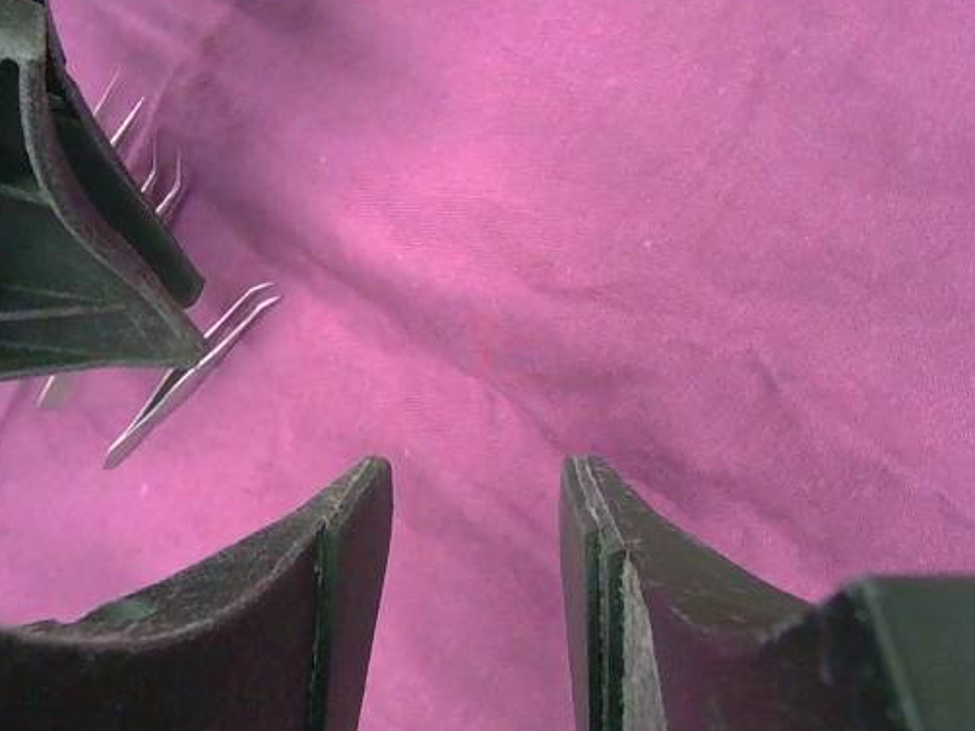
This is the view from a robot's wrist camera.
The horizontal offset in the image from the tool tip to the tweezers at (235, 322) is 9.2 centimetres left.
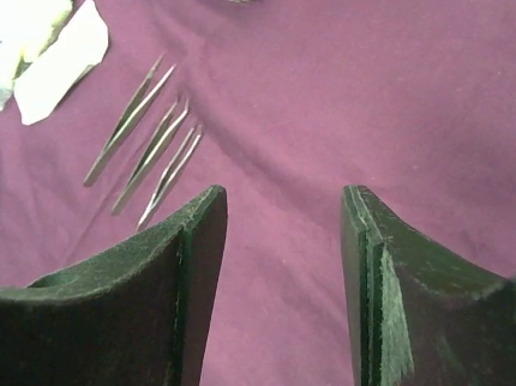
The horizontal offset in the image from the tool tip to the thin metal instrument at (167, 128) is 9.8 centimetres left.
